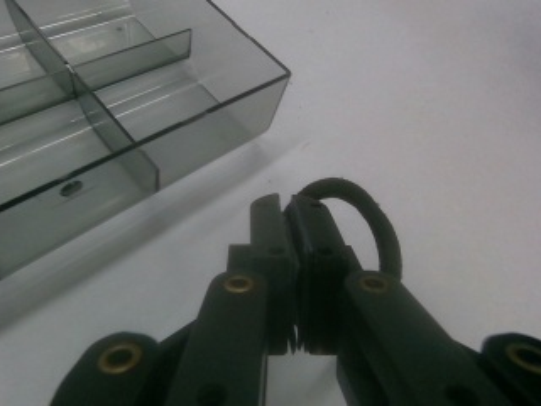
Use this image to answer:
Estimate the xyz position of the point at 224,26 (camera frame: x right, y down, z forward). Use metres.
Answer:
(-0.020, -0.076, 0.157)

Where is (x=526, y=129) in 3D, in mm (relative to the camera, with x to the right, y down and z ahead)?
(166, -48, 247)

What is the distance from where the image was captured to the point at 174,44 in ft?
0.568

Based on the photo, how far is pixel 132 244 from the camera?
5.49 inches

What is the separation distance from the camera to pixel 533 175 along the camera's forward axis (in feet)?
0.739

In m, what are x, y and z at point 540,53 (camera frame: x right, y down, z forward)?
(0.217, -0.121, 0.306)

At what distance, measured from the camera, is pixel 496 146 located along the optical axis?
0.230 meters

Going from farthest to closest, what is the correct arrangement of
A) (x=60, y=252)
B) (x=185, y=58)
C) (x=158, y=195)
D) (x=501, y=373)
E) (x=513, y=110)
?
(x=513, y=110) > (x=185, y=58) > (x=158, y=195) > (x=60, y=252) > (x=501, y=373)

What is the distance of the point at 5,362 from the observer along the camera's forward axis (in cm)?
10.9

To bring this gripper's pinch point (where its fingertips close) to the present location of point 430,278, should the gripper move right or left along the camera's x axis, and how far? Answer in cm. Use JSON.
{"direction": "right", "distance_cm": 6.8}

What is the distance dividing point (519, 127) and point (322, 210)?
215 mm

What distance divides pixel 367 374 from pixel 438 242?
13.1 cm

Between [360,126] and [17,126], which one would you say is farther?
[360,126]

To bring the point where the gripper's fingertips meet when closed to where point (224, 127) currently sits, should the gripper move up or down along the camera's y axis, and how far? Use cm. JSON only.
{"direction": "up", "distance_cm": 3.6}

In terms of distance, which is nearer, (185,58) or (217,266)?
(217,266)

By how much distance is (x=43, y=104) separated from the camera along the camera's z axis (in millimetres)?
146

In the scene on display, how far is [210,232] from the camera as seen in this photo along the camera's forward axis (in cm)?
15.1

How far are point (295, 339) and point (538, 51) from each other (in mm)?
341

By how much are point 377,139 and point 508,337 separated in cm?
15.5

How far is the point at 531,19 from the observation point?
33.5 cm

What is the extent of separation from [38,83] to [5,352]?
99 mm

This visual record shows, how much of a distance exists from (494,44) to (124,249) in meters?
0.314

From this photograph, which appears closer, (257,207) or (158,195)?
(257,207)

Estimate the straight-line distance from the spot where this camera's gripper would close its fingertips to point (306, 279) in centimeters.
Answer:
3.4

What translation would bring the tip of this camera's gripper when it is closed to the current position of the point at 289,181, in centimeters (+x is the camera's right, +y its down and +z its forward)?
(0.6, -1.8, 6.1)

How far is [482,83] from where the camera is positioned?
0.262 metres

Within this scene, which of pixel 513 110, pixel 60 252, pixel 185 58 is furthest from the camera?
pixel 513 110
